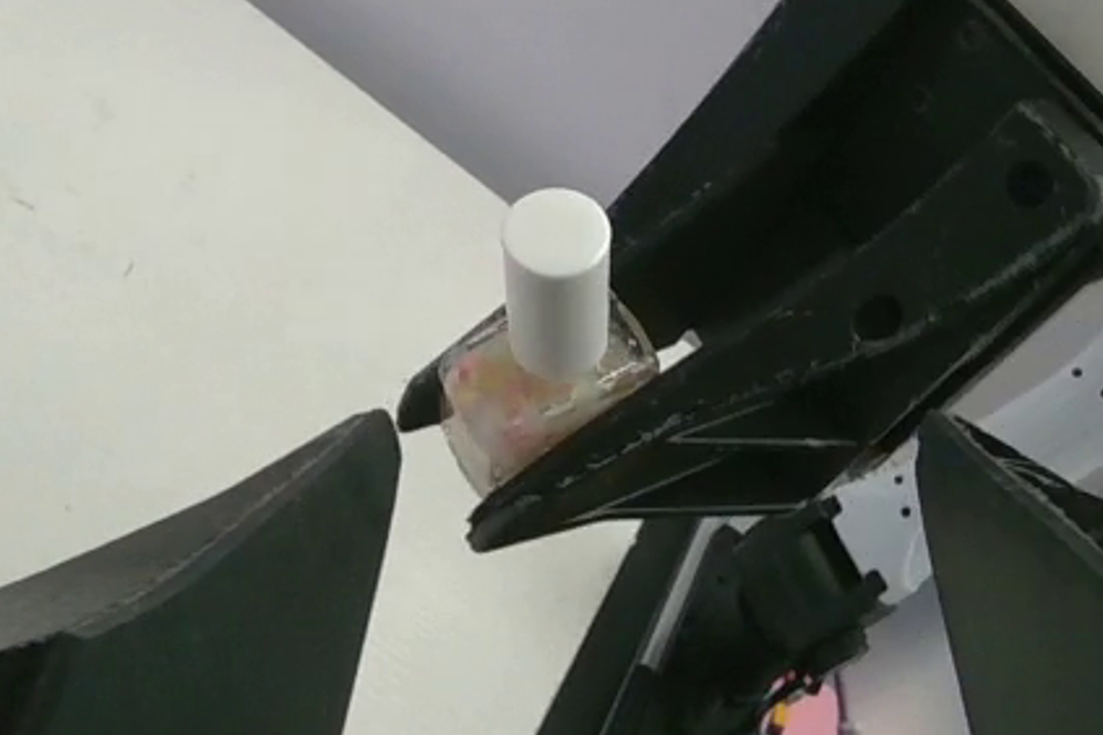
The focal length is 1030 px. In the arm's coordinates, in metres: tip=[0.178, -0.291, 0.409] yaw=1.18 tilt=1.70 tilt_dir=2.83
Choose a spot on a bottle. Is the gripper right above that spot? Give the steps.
Bottle: at (543, 358)
Going straight down, the gripper lands: below the picture
Error right in the picture ≈ -0.014 m
Error up in the picture ≈ 0.016 m
Picture right, in the arm's axes = (cos(yaw), sin(yaw)) = (cos(1.18), sin(1.18)) = (0.381, 0.925)
Picture up, in the arm's axes = (-sin(yaw), cos(yaw)) = (-0.925, 0.381)
Move = error right × picture right + error up × picture up = -0.014 × (0.381, 0.925) + 0.016 × (-0.925, 0.381) = (-0.020, -0.007) m
Target = tip + move = (0.178, -0.291) + (-0.020, -0.007) = (0.158, -0.298) m
Distance to move = √((-0.020)² + (-0.007)²) = 0.021 m
Lined up (within 0.02 m)? 0.021 ≥ 0.02, so no
